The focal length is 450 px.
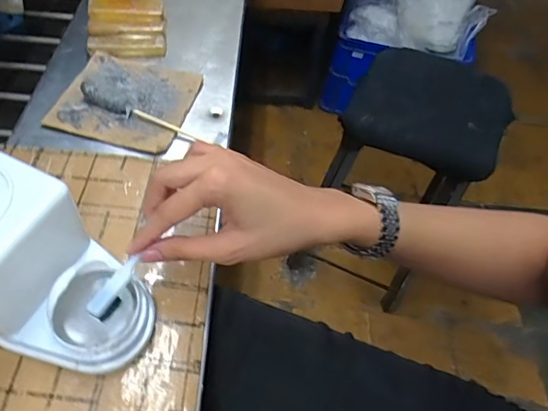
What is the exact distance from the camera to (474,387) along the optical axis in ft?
1.583

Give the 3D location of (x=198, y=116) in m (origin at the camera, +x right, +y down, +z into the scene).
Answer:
(-0.086, -0.100, 0.500)

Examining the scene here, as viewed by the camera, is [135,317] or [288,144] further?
[288,144]

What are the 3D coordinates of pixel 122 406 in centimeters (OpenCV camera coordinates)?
(-10.9, 14.4, 31.6)

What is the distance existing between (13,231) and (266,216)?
0.167 metres

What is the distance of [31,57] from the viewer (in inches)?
25.41

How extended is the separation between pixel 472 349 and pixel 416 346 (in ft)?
0.442

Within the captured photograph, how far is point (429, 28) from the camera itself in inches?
64.08

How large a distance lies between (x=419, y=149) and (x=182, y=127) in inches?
20.32

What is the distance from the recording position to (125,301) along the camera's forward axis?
33.1 cm

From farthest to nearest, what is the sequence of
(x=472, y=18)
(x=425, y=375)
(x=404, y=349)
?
1. (x=472, y=18)
2. (x=404, y=349)
3. (x=425, y=375)

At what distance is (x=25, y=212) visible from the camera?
0.284 m

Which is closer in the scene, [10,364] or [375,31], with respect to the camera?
[10,364]

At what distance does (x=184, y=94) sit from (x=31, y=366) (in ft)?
1.095

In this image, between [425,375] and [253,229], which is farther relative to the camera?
[425,375]

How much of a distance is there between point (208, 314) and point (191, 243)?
0.273ft

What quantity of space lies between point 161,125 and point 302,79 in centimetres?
126.5

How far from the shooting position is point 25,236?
0.278m

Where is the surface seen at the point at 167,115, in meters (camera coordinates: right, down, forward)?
(-0.122, -0.103, 0.499)

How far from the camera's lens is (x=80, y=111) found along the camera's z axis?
48.3 cm

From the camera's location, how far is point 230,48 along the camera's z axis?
59.2 centimetres

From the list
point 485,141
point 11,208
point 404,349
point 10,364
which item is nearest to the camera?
point 11,208

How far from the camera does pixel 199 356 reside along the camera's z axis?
1.141 ft
